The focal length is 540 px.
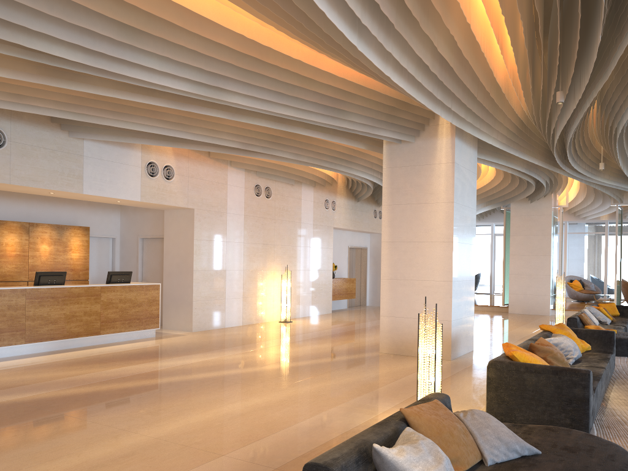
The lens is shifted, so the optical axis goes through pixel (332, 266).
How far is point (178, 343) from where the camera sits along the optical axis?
9.83m

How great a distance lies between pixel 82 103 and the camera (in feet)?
25.1

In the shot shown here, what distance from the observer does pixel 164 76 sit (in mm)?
6221

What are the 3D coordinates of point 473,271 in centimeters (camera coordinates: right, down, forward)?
(246, 8, 955)

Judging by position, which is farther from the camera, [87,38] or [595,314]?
[595,314]

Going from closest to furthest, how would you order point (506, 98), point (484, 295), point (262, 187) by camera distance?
point (506, 98)
point (262, 187)
point (484, 295)

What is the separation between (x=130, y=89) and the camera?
6.77m

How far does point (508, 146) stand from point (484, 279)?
16739 millimetres

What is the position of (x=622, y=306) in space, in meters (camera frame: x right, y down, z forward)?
(7.15, 0.97, 13.44)

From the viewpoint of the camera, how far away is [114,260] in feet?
42.1

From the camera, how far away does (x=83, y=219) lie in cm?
1208

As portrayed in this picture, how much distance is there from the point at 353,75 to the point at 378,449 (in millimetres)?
5770

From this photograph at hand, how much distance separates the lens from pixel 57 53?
5.38m

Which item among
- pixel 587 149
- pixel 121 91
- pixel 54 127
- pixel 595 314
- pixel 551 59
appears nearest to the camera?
pixel 121 91

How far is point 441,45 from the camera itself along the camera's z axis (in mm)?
5772

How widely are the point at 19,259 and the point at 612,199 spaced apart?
620 inches

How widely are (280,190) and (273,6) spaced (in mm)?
9201

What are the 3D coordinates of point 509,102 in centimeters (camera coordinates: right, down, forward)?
(263, -244, 807)

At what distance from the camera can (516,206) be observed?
684 inches

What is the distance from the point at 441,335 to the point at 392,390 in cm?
161

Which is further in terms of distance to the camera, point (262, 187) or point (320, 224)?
point (320, 224)

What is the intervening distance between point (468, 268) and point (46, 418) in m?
6.67

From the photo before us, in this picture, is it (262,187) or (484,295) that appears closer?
(262,187)
